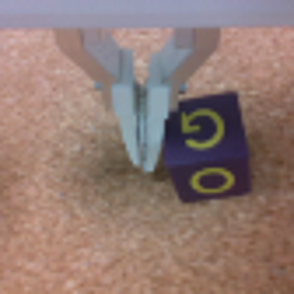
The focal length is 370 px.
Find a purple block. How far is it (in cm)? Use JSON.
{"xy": [208, 152], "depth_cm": 14.6}
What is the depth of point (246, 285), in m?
0.151
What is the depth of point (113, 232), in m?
0.181
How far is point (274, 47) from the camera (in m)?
0.218
